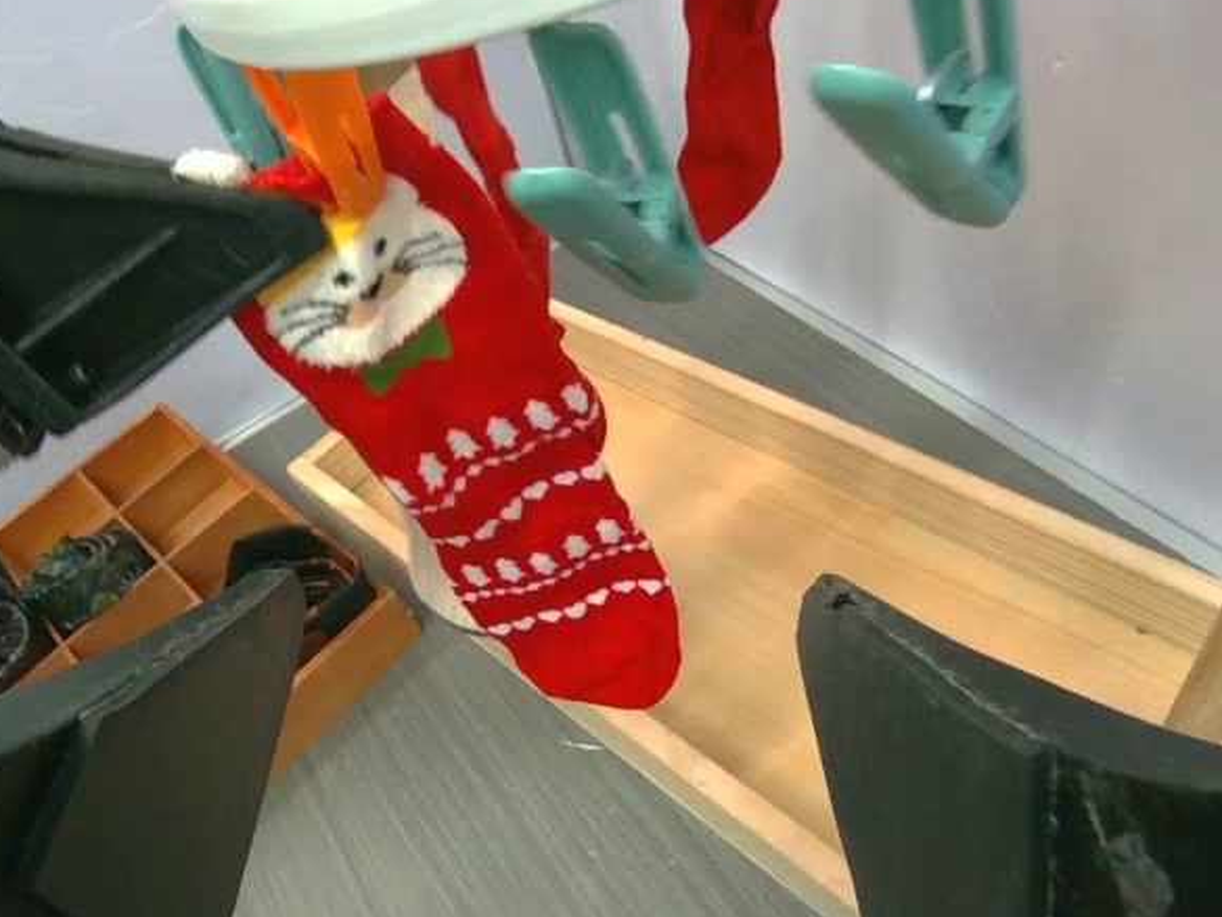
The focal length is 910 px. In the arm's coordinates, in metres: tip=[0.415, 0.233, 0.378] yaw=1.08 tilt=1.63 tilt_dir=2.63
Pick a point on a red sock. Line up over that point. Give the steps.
Red sock: at (406, 333)
Going straight down, the gripper lands: below the picture
Error right in the picture ≈ -0.049 m
Error up in the picture ≈ 0.123 m
Picture right, in the arm's axes = (cos(yaw), sin(yaw)) = (cos(1.08), sin(1.08)) = (0.471, 0.882)
Picture up, in the arm's axes = (-sin(yaw), cos(yaw)) = (-0.882, 0.471)
Move = error right * picture right + error up * picture up = -0.049 * (0.471, 0.882) + 0.123 * (-0.882, 0.471) = (-0.132, 0.015) m
Goal = tip + move = (0.415, 0.233) + (-0.132, 0.015) = (0.283, 0.248) m
Distance to move = sqrt((-0.132)^2 + 0.015^2) = 0.133 m
Lined up already (within 0.02 m)? 0.133 >= 0.02, so no
